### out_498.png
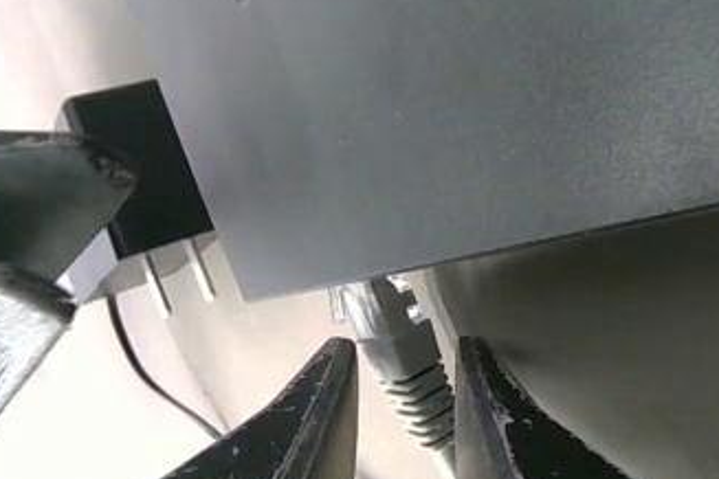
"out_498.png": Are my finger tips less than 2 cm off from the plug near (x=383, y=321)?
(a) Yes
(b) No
a
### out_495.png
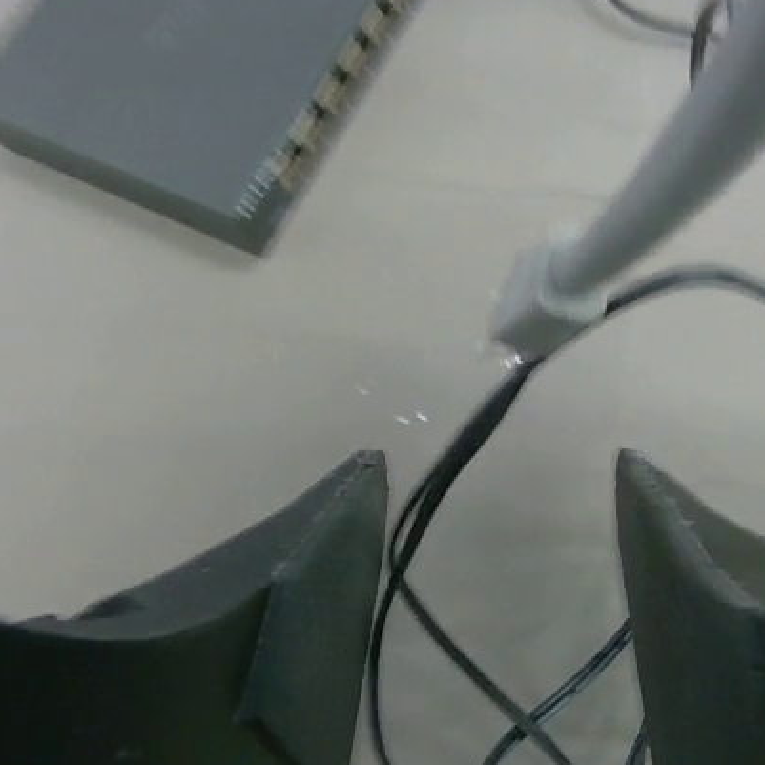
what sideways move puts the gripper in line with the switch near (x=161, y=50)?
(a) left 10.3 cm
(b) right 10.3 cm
a
